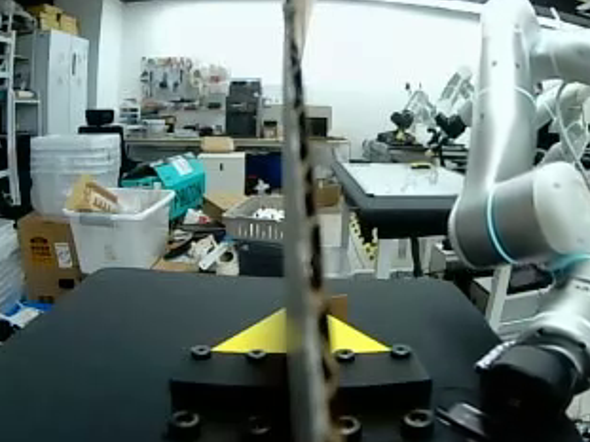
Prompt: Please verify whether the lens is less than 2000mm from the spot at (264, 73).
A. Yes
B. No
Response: B

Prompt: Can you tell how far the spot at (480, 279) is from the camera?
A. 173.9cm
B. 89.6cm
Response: A

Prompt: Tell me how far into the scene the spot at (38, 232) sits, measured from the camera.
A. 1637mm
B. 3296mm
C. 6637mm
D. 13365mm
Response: A

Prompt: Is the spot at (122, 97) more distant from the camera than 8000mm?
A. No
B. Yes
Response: A

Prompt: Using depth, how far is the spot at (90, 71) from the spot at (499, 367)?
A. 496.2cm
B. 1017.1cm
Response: A

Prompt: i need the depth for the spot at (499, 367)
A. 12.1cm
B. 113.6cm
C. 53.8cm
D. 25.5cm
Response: D

